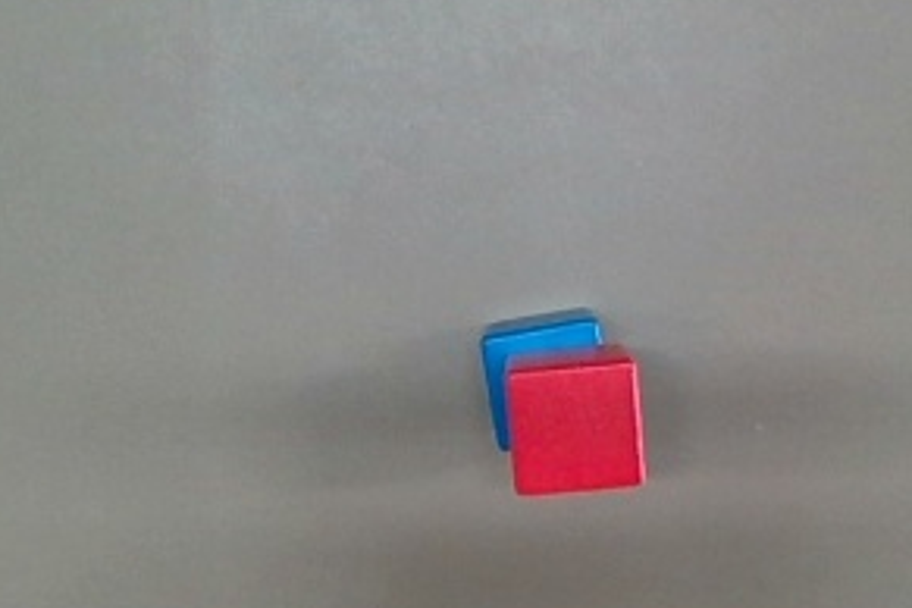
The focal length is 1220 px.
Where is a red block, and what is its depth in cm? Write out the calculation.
Location: (575, 399)
Endpoints: (569, 352), (580, 489)
Size in pixels = sqrt((580 - 569)^2 + (489 - 352)^2) = 137 px
Actual size ≈ 5.1 cm
Distance = focal length * actual size / size in pixels = 1220 * 5.1 / 137 = 45.4 cm
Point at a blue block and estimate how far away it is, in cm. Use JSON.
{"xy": [546, 333], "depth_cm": 50.6}
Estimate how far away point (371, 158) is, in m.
0.540
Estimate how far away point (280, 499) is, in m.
0.555
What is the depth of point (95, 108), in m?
0.534
